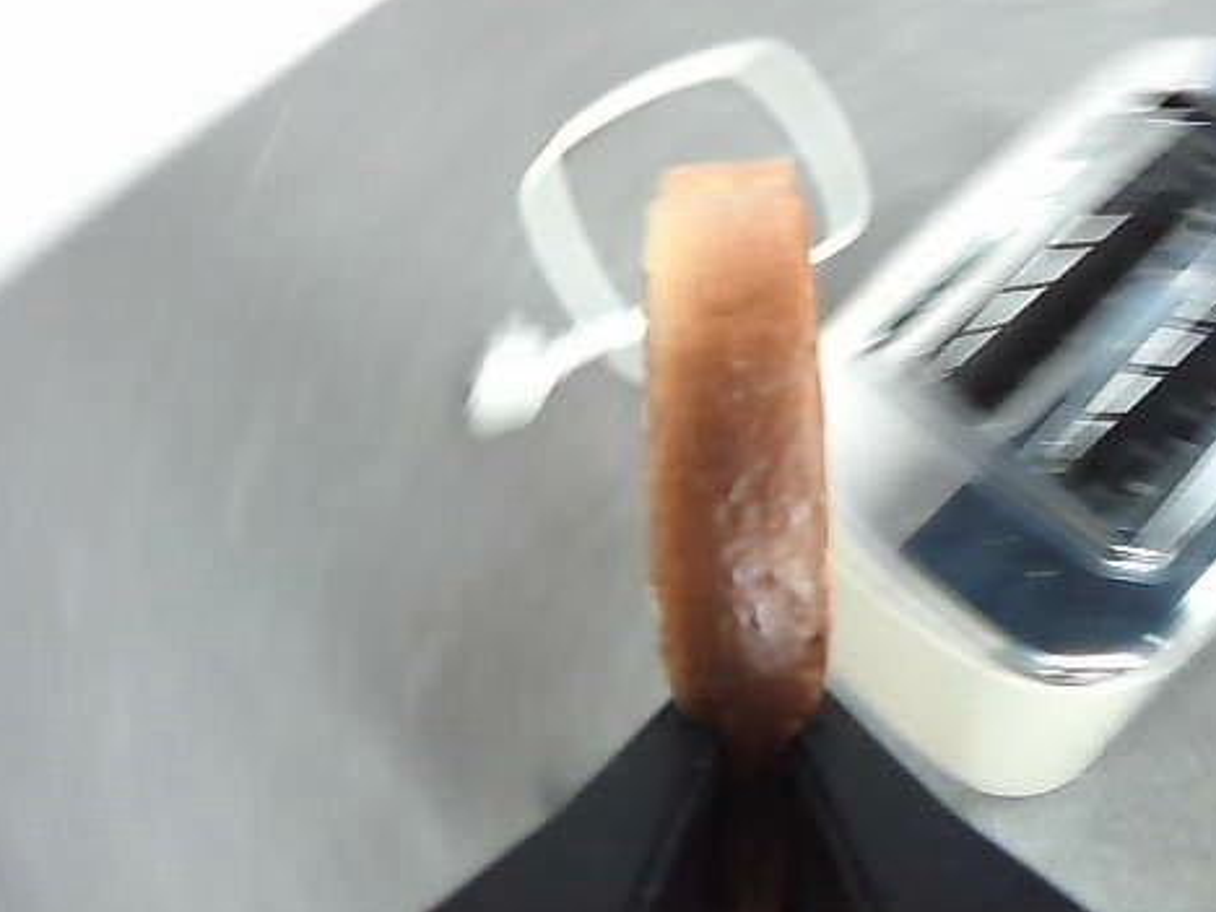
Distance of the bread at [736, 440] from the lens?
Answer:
0.111 m.
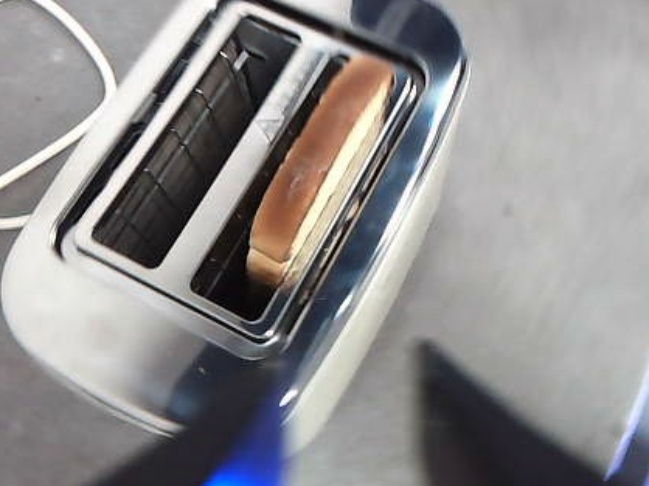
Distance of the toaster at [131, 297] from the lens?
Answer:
0.320 m.
